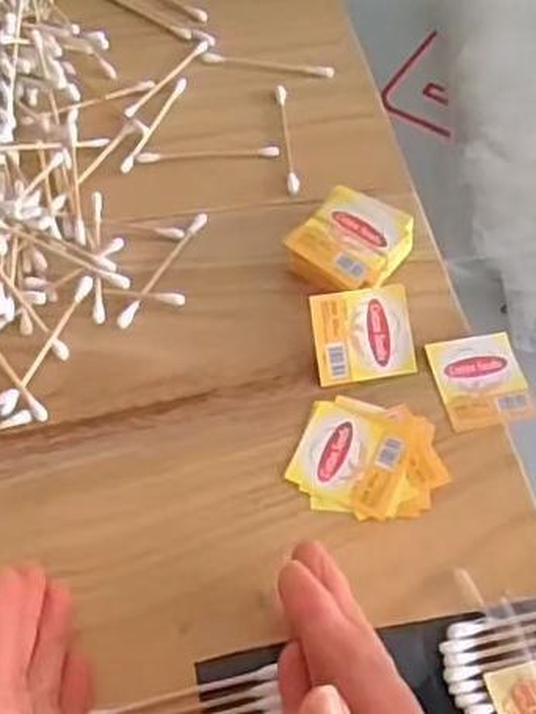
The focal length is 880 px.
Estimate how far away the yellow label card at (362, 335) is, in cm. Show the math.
Edges: (313, 342), (411, 327)
Physical span: about 4.3 cm
Span in the image = sqrt((411 - 313)^2 + (342 - 327)^2) = 99 px
Depth = focal length * physical span / span in the image = 880 * 4.3 / 99 = 38.2 cm
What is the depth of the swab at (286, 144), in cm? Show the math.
Edges: (280, 85), (294, 196)
Physical span: about 5.8 cm
Span in the image = sqrt((294 - 280)^2 + (196 - 85)^2) = 112 px
Depth = focal length * physical span / span in the image = 880 * 5.8 / 112 = 45.6 cm
